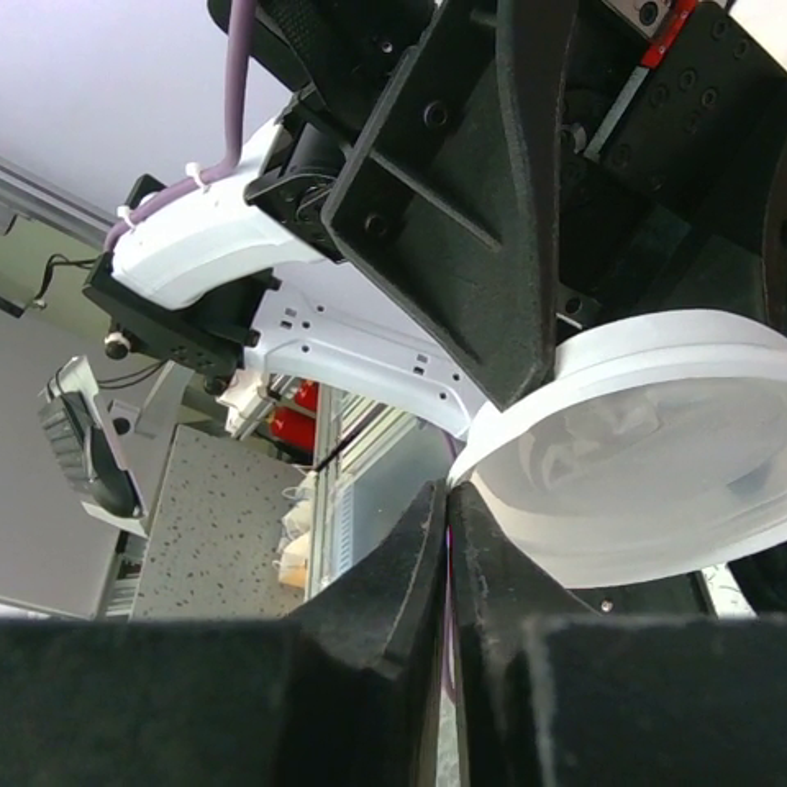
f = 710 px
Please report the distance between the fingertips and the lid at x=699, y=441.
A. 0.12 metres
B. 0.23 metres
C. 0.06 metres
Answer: C
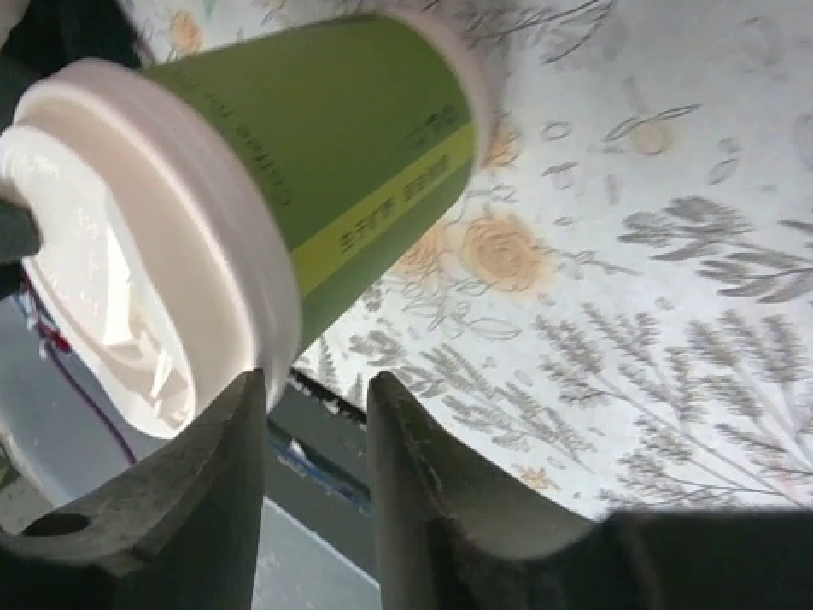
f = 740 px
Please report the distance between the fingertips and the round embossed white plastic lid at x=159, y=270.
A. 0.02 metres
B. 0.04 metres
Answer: B
